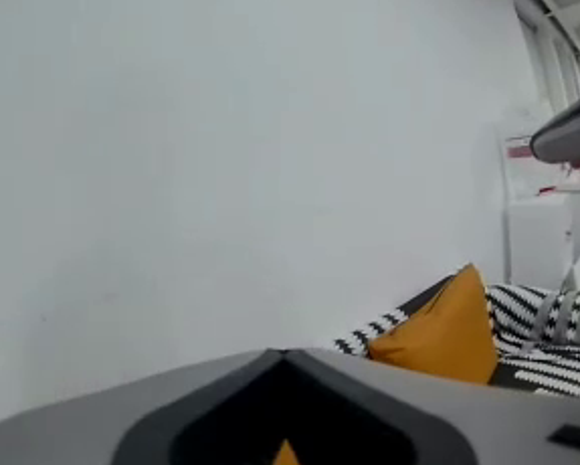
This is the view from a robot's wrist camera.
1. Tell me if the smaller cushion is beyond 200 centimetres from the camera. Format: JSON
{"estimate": false}
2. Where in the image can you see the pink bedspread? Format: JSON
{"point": null}
